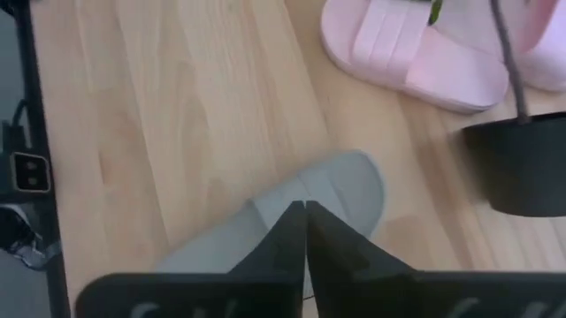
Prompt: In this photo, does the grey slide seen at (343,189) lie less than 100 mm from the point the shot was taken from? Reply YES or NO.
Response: NO.

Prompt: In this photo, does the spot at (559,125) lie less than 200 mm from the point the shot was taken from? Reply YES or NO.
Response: NO.

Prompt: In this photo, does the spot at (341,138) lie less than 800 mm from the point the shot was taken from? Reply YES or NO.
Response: YES.

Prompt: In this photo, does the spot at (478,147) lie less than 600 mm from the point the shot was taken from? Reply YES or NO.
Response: YES.

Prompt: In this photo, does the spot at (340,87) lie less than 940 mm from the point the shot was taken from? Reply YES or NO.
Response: YES.

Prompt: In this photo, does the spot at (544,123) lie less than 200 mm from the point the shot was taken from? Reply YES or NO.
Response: NO.

